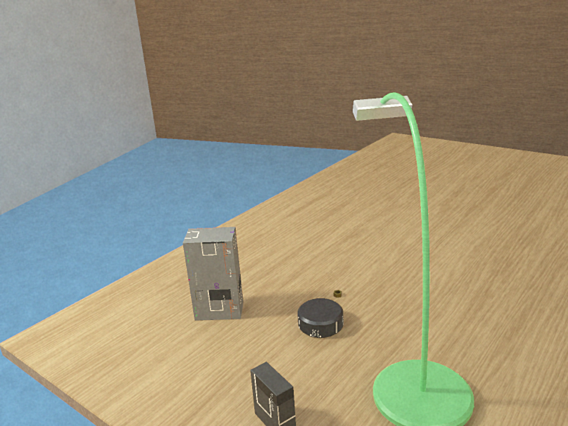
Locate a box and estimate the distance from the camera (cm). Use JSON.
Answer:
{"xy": [214, 273], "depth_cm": 99.3}

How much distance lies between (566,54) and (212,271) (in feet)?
10.366

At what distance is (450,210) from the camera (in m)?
1.431

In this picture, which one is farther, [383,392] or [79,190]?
[79,190]

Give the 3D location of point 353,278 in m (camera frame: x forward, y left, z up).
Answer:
(1.146, -0.150, -0.141)

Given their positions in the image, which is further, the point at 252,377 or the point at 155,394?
the point at 155,394

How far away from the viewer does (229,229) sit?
39.61 inches

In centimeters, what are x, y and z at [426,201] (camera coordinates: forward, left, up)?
(71.6, -19.1, 1.6)

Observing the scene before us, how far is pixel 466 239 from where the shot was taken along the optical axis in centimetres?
127.7

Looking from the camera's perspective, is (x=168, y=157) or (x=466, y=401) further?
(x=168, y=157)

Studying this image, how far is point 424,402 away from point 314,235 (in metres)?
0.616

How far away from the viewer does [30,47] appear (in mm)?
3396

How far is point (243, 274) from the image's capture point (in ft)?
3.901

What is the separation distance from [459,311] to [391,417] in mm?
323

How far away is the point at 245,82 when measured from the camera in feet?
13.731

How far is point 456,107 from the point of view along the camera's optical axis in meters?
3.661

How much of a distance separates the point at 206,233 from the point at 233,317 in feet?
0.572

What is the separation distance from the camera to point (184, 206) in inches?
128.43
